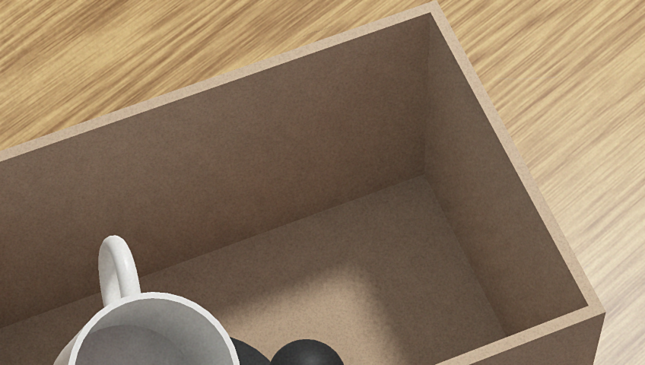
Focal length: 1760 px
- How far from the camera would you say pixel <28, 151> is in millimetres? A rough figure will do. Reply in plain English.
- It's about 894 mm away.
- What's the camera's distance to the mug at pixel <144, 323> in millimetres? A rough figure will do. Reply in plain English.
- About 930 mm from the camera.
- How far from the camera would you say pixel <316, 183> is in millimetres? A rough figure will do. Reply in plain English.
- I'd estimate 1034 mm.
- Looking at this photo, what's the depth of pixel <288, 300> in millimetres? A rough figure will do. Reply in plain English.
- Somewhere near 1034 mm.
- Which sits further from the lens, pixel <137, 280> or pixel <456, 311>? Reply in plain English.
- The more distant is pixel <456, 311>.
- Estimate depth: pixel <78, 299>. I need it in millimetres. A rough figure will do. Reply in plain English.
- The depth is 1037 mm.
